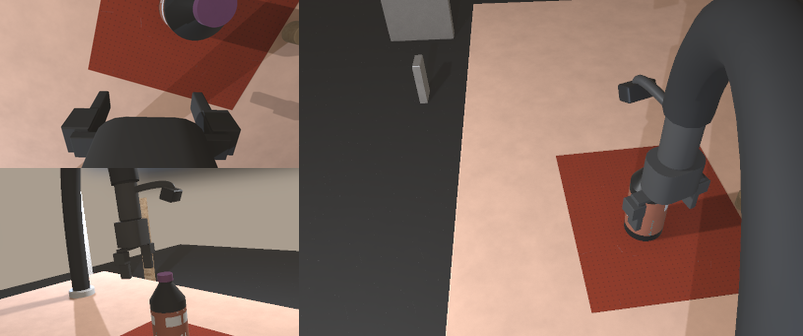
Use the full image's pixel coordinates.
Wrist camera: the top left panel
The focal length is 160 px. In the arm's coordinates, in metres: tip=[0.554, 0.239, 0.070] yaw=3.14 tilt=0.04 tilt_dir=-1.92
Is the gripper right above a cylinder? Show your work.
Cylinder: pixel (296, 33)
Going straight down, the gripper lands at: (149, 58)
Offset right in the picture ~ 0.236 m
Offset up in the picture ~ 0.051 m
Picture right, in the arm's axes = (cos(yaw), sin(yaw)) = (cos(3.14), sin(3.14)) = (-1.000, 0.002)
Picture up, in the arm's axes = (-sin(yaw), cos(yaw)) = (-0.002, -1.000)
Move = offset right * picture right + offset up * picture up = 0.236 * (-1.000, 0.002) + 0.051 * (-0.002, -1.000) = (-0.236, -0.051) m
New position = tip + move = (0.554, 0.239) + (-0.236, -0.051) = (0.318, 0.188) m
Distance to move = sqrt((-0.236)**2 + (-0.051)**2) = 0.241 m
Lined up (within 0.02 m)? 0.241 >= 0.02, so no
